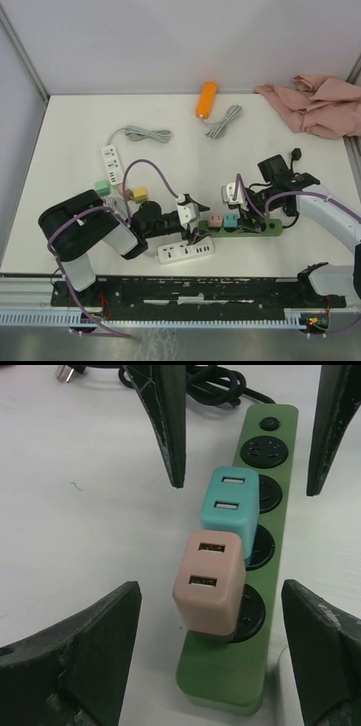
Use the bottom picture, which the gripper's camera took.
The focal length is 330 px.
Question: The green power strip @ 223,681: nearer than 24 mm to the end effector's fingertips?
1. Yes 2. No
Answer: 2.

